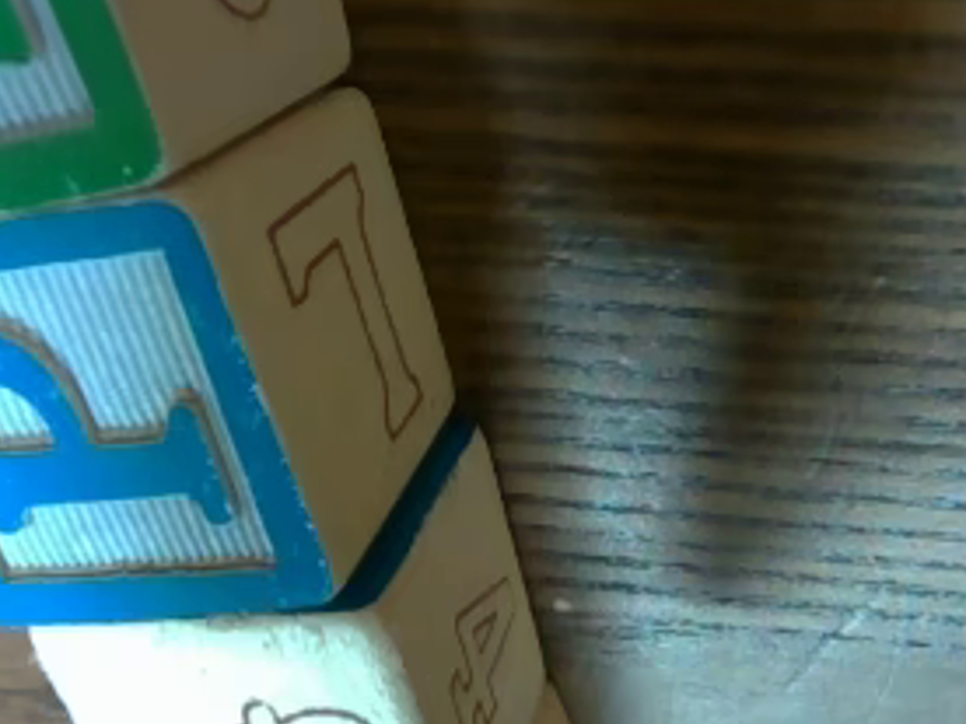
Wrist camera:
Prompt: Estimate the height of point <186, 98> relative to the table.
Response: approx. 2.6 centimeters

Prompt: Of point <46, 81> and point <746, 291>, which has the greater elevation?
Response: point <46, 81>

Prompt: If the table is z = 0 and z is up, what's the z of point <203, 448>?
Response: approx. 3.0 centimeters

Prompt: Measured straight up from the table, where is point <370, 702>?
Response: approx. 2.9 centimeters

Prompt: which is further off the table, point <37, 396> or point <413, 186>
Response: point <37, 396>

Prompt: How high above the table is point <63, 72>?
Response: approx. 3.0 centimeters

